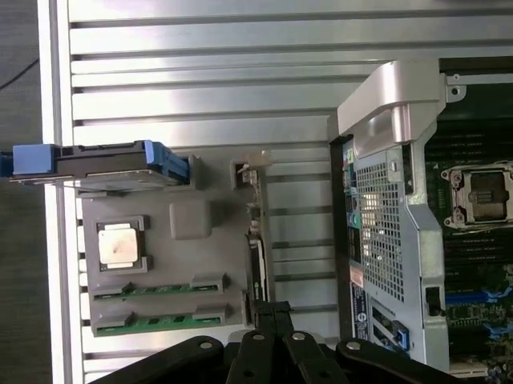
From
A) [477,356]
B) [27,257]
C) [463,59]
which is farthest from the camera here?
[27,257]

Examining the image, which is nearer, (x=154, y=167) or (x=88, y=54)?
(x=154, y=167)

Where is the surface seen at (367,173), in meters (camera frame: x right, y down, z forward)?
(0.105, -0.021, 0.297)

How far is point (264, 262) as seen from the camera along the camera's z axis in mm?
298

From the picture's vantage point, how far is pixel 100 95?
379mm

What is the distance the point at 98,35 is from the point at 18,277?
1.18 meters

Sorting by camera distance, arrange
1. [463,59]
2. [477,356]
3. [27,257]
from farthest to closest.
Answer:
[27,257] → [477,356] → [463,59]

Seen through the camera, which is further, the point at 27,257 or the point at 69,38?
the point at 27,257

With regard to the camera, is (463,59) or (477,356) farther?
(477,356)

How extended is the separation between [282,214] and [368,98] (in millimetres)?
176

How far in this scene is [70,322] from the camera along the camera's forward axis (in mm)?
372

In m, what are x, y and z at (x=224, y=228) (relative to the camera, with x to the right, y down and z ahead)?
(-0.037, 0.038, 0.370)

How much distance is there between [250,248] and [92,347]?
24.1 centimetres

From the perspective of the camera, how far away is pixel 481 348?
36.4 cm

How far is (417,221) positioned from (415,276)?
0.127 feet

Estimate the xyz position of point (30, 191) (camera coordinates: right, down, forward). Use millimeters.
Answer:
(-862, -19, 1196)

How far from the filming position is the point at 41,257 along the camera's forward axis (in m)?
1.18

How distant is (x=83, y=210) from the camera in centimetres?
36.9

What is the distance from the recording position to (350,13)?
1.279 ft

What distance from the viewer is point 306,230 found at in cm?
38.2

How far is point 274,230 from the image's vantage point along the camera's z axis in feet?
1.25

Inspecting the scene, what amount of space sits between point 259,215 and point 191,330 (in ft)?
0.58

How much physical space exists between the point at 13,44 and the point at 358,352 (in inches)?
63.90
